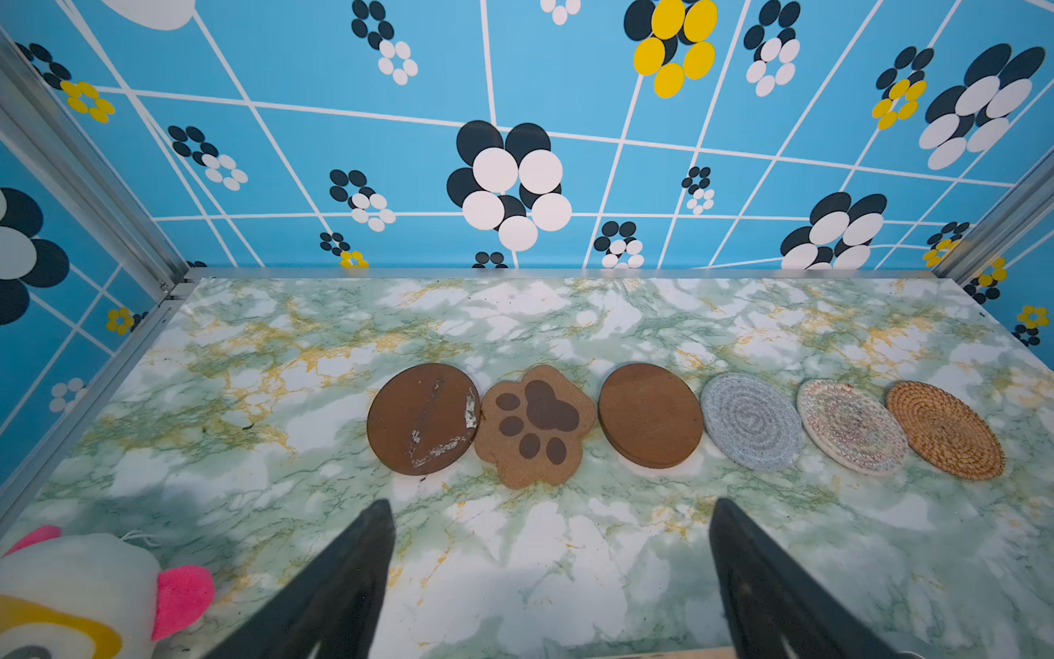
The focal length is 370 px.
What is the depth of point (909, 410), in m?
0.421
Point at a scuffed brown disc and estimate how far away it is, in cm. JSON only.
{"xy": [422, 422], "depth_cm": 37.4}
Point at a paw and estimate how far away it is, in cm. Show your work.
Location: (539, 415)
Edge pixels: (488, 391), (577, 467)
Apparent size = sqrt((577 - 488)**2 + (467 - 391)**2) = 117 px
Physical size ~ 11.9 cm
Depth = focal length * physical size / apparent size = 370 * 11.9 / 117 = 37.6 cm
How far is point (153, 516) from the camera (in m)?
0.323
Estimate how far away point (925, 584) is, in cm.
31.6
